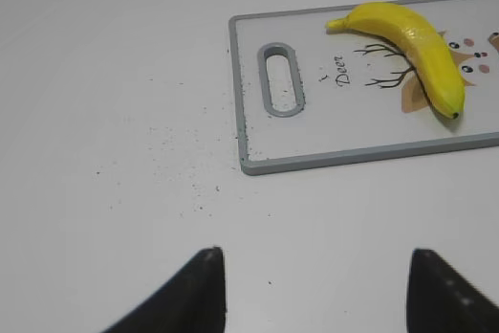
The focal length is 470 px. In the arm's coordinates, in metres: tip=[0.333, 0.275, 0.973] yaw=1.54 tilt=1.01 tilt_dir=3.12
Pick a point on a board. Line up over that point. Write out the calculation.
Board: at (401, 140)
Spot straight below the gripper: below the image
Error right in the image ≈ 0.077 m
Error up in the image ≈ 0.224 m
Image right, in the arm's axes = (cos(yaw), sin(yaw)) = (cos(1.54), sin(1.54)) = (0.031, 1.000)
Image up, in the arm's axes = (-sin(yaw), cos(yaw)) = (-1.000, 0.031)
Move = error right × image right + error up × image up = 0.077 × (0.031, 1.000) + 0.224 × (-1.000, 0.031) = (-0.222, 0.084) m
New position = tip + move = (0.333, 0.275) + (-0.222, 0.084) = (0.111, 0.359) m
Length of the move = √((-0.222)² + 0.084²) = 0.237 m
Lined up to begin with (within 0.02 m)? 0.237 ≥ 0.02, so no
